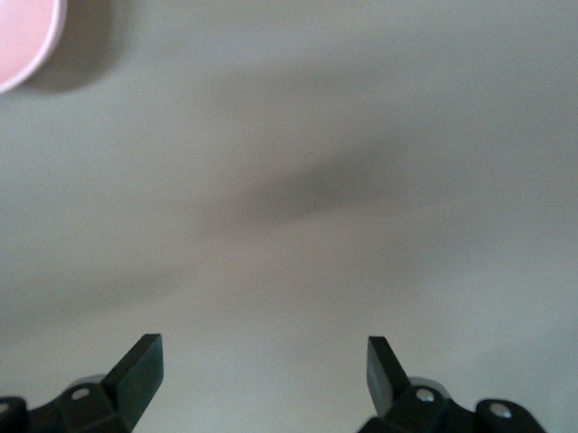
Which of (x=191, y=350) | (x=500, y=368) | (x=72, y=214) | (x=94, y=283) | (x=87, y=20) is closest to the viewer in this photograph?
(x=87, y=20)

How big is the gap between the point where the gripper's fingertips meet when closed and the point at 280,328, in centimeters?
20.9

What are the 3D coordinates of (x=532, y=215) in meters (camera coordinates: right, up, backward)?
(0.257, 0.003, -0.369)

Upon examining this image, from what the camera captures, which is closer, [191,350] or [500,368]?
[191,350]

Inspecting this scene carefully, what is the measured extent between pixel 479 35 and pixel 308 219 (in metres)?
0.21

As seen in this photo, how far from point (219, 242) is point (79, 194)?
11.8 centimetres

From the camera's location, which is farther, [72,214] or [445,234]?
[445,234]

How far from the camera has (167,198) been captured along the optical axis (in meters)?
0.29

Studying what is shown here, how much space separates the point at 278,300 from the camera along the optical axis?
1.152ft

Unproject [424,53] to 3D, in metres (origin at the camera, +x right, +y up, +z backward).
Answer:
(0.108, 0.133, -0.281)

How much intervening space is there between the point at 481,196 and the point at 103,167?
34.6 centimetres

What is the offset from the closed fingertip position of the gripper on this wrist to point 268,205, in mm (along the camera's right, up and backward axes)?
(-9, 71, -144)

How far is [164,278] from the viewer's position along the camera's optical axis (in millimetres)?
317

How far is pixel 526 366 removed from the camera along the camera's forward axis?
47.3 cm

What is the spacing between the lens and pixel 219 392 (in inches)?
15.18

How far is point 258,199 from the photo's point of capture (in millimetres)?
305

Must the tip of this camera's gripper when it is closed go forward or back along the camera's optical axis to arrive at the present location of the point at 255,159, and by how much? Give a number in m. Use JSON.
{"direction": "forward", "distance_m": 0.126}

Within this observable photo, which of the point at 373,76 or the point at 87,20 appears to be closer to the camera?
the point at 87,20

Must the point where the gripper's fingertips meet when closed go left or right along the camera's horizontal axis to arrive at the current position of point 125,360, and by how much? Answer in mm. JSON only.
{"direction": "left", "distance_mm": 49}

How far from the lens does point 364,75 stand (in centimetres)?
27.9

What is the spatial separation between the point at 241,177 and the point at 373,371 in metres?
0.20

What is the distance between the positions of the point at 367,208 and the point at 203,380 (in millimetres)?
251

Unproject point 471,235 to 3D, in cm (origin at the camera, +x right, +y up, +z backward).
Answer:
(18.9, -1.9, -36.5)

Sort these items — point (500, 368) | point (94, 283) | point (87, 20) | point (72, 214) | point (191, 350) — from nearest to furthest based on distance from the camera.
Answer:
1. point (87, 20)
2. point (72, 214)
3. point (94, 283)
4. point (191, 350)
5. point (500, 368)

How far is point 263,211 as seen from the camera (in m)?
0.31

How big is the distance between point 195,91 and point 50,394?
1.078 feet

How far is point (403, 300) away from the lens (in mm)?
382
